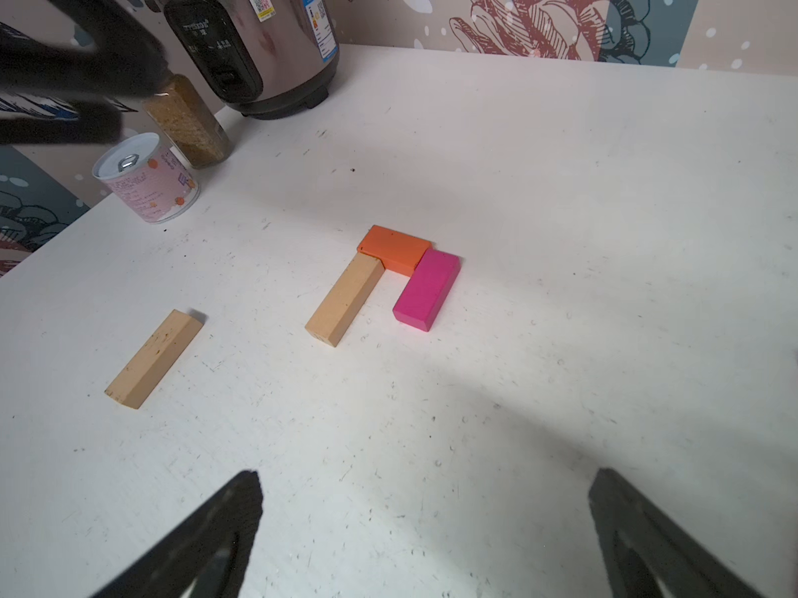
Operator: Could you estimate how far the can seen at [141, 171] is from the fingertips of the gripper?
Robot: Roughly 43 cm
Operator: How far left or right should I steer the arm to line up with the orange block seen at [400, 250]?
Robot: Left by 2 cm
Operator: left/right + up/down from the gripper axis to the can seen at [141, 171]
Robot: Left by 30 cm and up by 4 cm
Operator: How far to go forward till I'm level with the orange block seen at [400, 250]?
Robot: Roughly 20 cm
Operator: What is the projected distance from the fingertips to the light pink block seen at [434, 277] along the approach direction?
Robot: Roughly 17 cm
